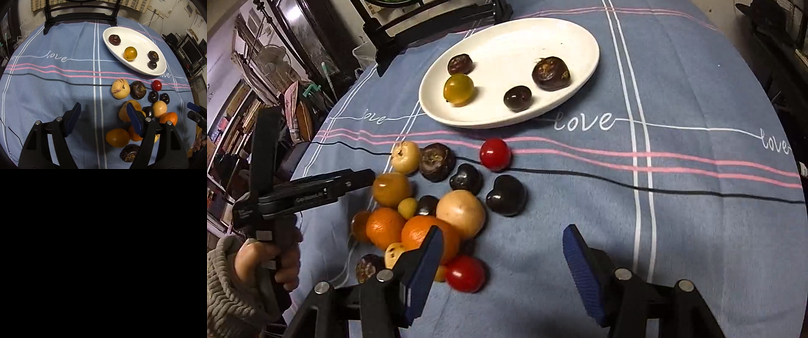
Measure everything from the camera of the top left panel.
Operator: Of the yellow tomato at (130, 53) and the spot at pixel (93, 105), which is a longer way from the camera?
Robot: yellow tomato at (130, 53)
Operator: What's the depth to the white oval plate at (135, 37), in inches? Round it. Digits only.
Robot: 12
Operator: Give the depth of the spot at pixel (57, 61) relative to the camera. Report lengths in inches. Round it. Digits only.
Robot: 7
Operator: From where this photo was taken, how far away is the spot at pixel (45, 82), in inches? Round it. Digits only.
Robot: 6
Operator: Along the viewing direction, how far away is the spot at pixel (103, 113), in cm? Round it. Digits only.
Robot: 15
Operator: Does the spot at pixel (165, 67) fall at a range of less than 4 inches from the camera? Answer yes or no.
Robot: No.
